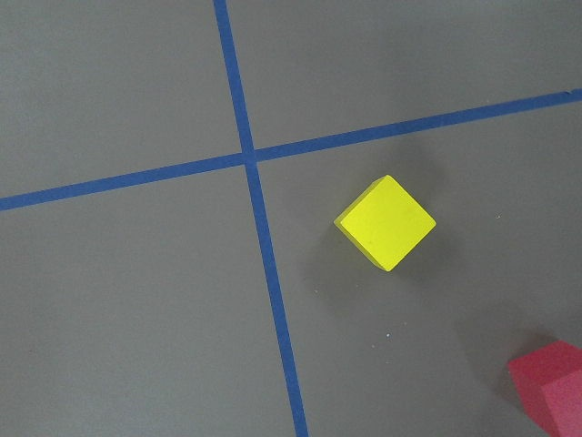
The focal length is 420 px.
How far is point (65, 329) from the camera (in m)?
0.343
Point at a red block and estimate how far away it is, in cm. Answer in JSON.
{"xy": [546, 375], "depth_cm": 30.9}
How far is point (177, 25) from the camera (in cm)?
34.2
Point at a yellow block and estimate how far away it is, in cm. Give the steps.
Pixel: (385, 222)
Edge pixels: (359, 196), (411, 248)
Size in the image = √((411 - 359)² + (248 - 196)²) = 74 px
True size ≈ 5.2 cm
Distance = focal length · true size / size in the image = 420 · 5.2 / 74 = 29.5 cm
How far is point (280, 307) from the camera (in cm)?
34.5
